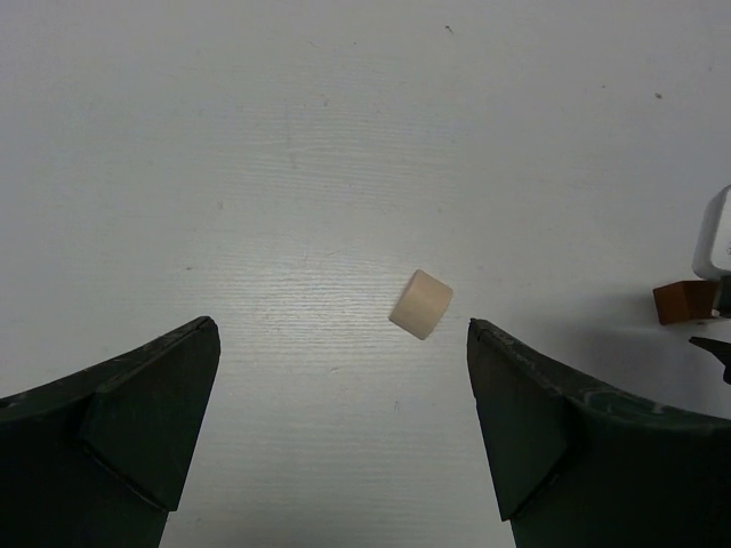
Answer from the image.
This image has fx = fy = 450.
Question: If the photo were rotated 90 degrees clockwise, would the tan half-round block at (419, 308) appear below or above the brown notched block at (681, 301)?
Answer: Above

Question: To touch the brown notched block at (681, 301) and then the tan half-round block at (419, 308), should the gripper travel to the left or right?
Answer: Left

